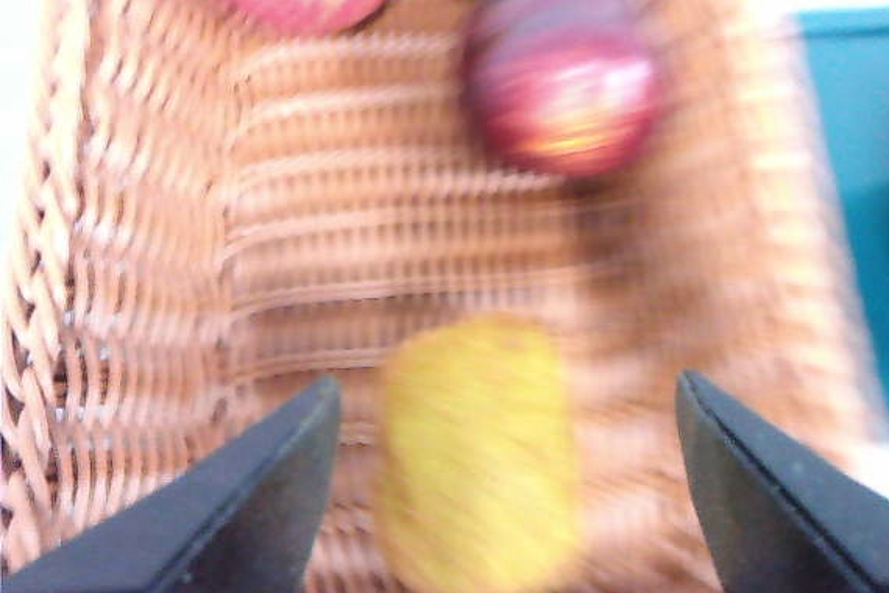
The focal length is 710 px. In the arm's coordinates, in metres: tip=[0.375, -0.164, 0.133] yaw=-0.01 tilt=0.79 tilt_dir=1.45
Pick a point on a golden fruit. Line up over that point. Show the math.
Golden fruit: at (476, 459)
Going straight down, the gripper lands at: (494, 434)
Offset right in the image ≈ -0.004 m
Offset up in the image ≈ -0.006 m
Image right, in the arm's axes = (cos(yaw), sin(yaw)) = (cos(-0.01), sin(-0.01)) = (1.000, -0.010)
Image up, in the arm's axes = (-sin(yaw), cos(yaw)) = (0.010, 1.000)
Move = offset right · image right + offset up · image up = -0.004 · (1.000, -0.010) + (-0.006) · (0.010, 1.000) = (-0.004, -0.006) m
Goal = tip + move = (0.375, -0.164) + (-0.004, -0.006) = (0.371, -0.170) m
Distance to move = √((-0.004)² + (-0.006)²) = 0.007 m
Lined up to begin with (within 0.02 m)? 0.007 < 0.02, so yes
